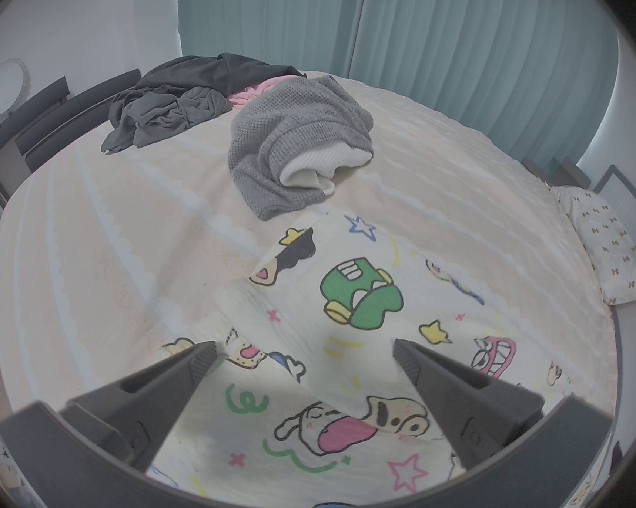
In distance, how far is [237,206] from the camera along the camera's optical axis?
6.41 inches

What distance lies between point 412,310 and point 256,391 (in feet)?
0.324

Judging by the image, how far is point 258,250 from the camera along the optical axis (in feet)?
0.460

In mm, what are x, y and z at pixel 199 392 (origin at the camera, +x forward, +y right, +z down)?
(72, -57, 69)

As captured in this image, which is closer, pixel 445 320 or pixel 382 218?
pixel 445 320

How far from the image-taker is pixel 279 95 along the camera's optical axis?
144mm

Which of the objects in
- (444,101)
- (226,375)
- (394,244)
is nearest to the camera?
(226,375)

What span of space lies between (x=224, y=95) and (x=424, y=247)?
462 mm

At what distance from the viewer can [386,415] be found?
0.256ft

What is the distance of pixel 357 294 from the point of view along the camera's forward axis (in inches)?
4.44

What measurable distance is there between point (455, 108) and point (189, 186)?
1.453 m

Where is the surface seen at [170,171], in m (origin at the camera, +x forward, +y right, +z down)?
(0.178, -0.174, -0.099)

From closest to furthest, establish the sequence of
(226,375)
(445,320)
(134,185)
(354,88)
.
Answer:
(226,375) → (445,320) → (134,185) → (354,88)

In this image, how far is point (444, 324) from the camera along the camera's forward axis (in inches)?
4.15

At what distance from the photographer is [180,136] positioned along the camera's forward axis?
0.756 ft

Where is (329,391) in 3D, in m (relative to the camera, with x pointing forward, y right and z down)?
(0.086, 0.007, 0.070)

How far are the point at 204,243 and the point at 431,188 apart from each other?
0.897ft

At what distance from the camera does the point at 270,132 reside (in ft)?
0.485

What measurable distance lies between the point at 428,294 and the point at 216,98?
1.494 feet

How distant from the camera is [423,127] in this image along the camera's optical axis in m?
0.425

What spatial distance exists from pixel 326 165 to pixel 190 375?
174 millimetres

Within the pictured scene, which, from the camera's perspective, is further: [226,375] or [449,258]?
[449,258]

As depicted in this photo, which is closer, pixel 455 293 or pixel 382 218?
pixel 455 293
